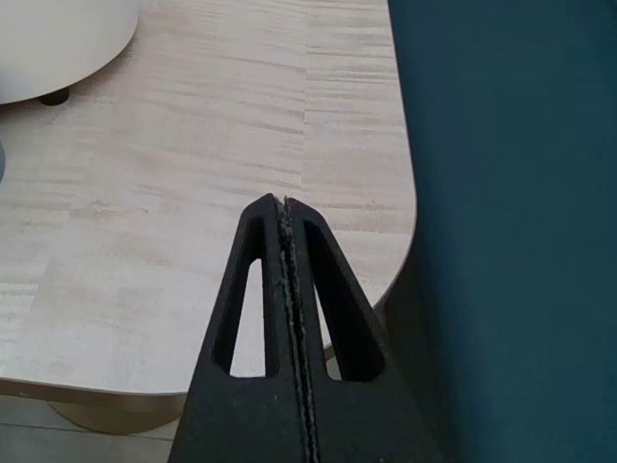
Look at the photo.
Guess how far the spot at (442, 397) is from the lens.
The camera is separated from the spot at (442, 397) by 23.2 inches.
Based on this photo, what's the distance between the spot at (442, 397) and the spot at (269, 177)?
The spot at (442, 397) and the spot at (269, 177) sit about 14.7 inches from each other.
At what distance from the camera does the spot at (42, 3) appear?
Measured from the camera, the spot at (42, 3) is 11.6 inches away.
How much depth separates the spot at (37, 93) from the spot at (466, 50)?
Seen from the camera, the spot at (466, 50) lies further off than the spot at (37, 93) by about 26.3 inches.
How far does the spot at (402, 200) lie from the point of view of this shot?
The depth at the spot at (402, 200) is 12.8 inches.
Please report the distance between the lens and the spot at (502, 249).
In camera coordinates, the spot at (502, 249) has a depth of 27.8 inches.
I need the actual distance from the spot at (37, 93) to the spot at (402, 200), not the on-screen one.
The straight-line distance between the spot at (37, 93) and the spot at (402, 200) is 9.4 inches.
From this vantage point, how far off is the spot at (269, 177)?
The camera is separated from the spot at (269, 177) by 12.8 inches.
